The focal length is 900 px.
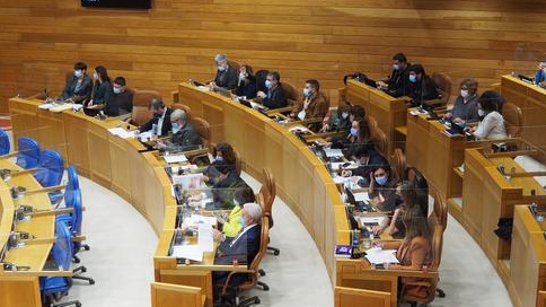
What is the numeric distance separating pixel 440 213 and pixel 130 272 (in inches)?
132

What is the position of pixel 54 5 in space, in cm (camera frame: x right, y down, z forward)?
(-366, -248, 1509)

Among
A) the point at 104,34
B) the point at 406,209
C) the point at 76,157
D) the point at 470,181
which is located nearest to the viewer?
the point at 406,209

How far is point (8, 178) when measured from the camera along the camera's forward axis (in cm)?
1012

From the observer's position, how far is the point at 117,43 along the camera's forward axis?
15.0 m

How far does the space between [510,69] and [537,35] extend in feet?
2.12

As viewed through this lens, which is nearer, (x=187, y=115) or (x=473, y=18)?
(x=187, y=115)

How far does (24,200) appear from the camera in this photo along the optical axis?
947 centimetres

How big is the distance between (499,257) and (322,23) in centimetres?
621

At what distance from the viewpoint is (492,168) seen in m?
9.05

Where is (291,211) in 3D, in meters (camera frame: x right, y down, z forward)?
(0.22, 0.69, 10.67)

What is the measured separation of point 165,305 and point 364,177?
2491 mm

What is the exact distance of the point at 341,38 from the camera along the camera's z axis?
555 inches

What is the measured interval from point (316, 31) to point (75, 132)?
4.16 meters

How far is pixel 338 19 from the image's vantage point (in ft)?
45.9

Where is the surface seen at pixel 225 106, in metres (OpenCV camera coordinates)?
(-0.66, -0.65, 12.43)

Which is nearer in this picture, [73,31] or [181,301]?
[181,301]

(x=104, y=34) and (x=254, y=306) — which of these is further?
(x=104, y=34)

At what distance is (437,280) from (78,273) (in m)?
3.72

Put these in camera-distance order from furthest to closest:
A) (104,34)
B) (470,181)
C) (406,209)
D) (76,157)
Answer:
1. (104,34)
2. (76,157)
3. (470,181)
4. (406,209)

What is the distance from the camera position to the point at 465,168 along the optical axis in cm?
979

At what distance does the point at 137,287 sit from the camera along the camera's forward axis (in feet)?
29.5

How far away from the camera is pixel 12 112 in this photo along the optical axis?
524 inches
